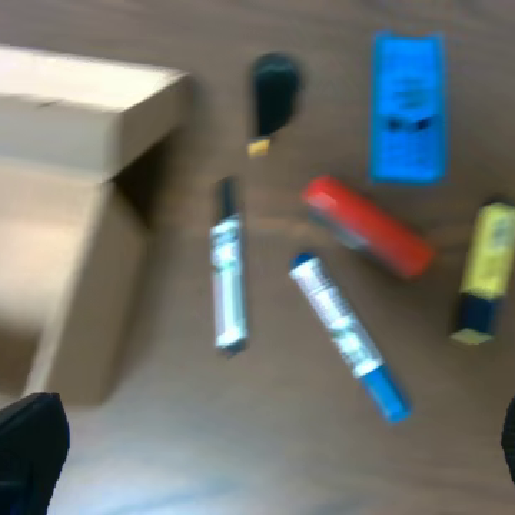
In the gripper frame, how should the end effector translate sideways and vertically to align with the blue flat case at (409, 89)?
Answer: 10.5 cm right; 3.7 cm up.
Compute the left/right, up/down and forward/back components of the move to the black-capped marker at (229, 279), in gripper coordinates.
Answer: 4.0 cm left; 9.0 cm down; 23.8 cm forward.
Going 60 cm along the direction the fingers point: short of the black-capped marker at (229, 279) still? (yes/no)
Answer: No.
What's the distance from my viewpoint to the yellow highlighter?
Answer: 34.8 cm.
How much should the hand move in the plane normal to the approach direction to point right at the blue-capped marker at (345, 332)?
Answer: 4.6 cm right; 12.0 cm down.
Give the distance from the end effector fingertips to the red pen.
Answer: 26.0 cm.
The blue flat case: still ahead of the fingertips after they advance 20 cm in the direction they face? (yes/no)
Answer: Yes.
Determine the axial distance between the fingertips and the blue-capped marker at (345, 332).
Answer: 21.3 cm.
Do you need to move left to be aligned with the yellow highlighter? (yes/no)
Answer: No.
